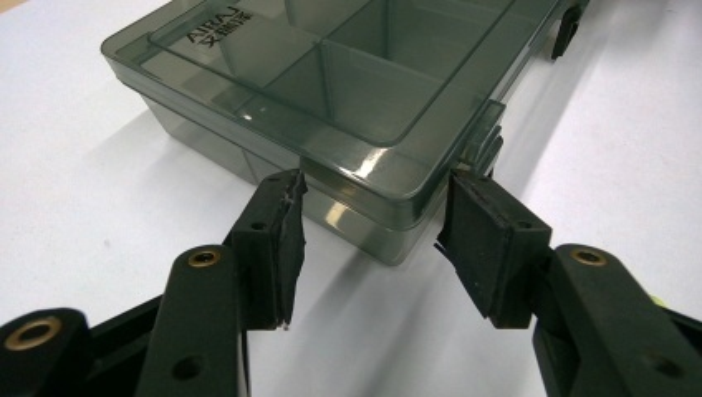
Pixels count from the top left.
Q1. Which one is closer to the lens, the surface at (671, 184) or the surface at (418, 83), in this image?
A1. the surface at (418, 83)

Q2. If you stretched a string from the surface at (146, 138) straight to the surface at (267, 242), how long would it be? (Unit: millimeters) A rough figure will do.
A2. 135 mm

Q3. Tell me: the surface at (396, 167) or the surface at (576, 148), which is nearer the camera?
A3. the surface at (396, 167)

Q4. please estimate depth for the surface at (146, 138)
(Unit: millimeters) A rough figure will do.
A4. 171 mm

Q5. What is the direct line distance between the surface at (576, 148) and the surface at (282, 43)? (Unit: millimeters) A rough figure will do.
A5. 127 mm

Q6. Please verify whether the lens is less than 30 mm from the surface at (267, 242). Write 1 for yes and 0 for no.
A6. 0

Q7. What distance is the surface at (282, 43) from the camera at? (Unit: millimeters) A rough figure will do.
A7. 121 mm

